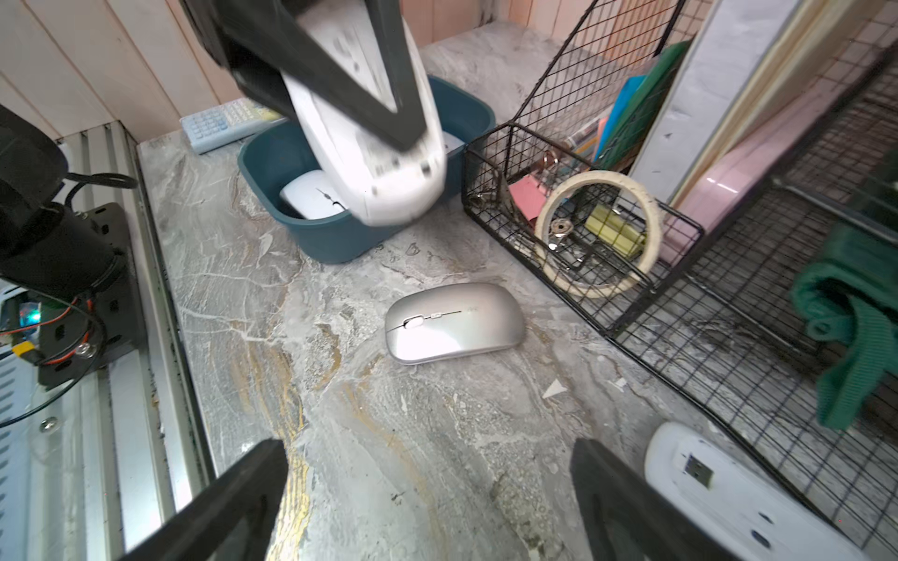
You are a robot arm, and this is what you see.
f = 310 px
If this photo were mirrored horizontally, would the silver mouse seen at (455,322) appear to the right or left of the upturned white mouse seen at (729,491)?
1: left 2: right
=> 2
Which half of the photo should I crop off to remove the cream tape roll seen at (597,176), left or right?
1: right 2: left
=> 1
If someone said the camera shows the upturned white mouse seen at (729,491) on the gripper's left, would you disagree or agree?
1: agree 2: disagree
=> 2
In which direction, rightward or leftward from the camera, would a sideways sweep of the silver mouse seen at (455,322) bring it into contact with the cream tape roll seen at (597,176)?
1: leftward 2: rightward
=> 2
